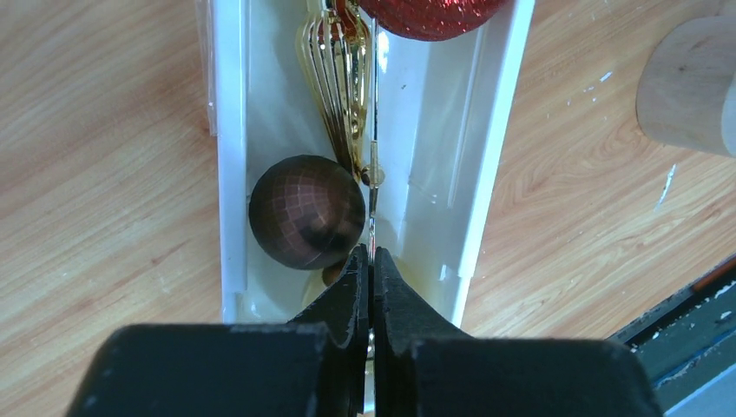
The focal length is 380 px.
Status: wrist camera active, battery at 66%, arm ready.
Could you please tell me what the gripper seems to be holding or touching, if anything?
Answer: A thin, shiny strand-like object
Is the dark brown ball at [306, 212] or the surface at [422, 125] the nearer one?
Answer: The dark brown ball at [306, 212].
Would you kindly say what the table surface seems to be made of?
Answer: Wood, or a wood-effect material
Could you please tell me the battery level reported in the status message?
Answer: 66%
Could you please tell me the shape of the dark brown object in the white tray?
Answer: Round, like a ball
